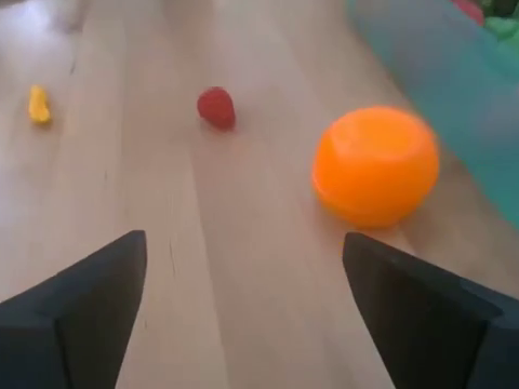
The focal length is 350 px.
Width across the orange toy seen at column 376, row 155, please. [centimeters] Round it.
5
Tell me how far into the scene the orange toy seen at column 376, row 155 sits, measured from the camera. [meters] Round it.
0.15
